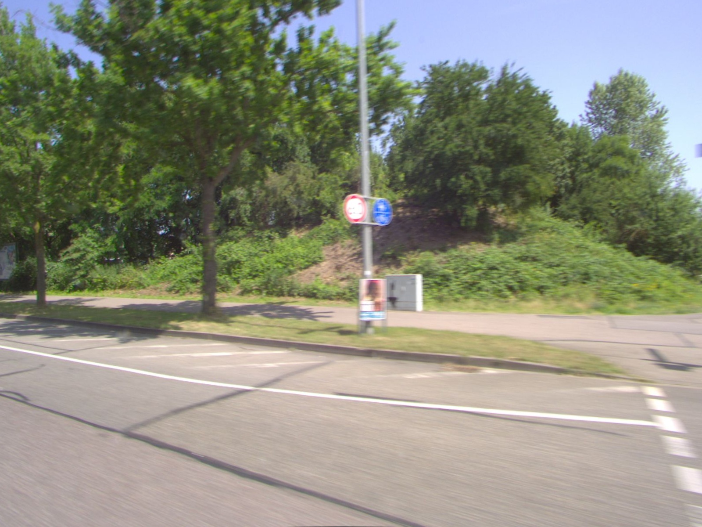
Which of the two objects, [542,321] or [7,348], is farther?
[542,321]

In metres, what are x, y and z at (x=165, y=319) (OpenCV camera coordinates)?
(-5.43, 1.58, 12.44)

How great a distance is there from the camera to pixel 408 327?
34.6 ft

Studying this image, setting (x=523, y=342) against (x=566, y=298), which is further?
(x=566, y=298)

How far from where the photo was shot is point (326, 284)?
1872cm

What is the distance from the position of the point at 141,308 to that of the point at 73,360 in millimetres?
8955

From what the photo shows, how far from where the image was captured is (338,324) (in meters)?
11.2

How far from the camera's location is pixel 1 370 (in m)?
6.68

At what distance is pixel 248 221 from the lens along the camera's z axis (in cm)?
2902

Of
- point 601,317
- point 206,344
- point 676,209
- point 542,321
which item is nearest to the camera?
point 206,344

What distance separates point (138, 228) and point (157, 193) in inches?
105

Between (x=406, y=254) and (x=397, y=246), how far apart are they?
84 cm

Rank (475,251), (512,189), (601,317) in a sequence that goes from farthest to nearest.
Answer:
(512,189) → (475,251) → (601,317)

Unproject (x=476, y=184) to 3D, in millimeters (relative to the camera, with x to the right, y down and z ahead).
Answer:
(5340, -3235, 18644)

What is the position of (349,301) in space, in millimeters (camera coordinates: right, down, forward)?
(-52, 1430, 16549)

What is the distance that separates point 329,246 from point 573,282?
11264 mm

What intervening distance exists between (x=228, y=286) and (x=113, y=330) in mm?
9049

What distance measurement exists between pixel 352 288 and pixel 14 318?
12417 millimetres

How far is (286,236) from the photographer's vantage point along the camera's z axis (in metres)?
24.0

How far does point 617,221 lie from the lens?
26775mm

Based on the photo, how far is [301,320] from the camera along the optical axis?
1177 centimetres

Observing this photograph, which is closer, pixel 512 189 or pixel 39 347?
pixel 39 347

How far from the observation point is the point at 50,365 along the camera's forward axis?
23.2 feet
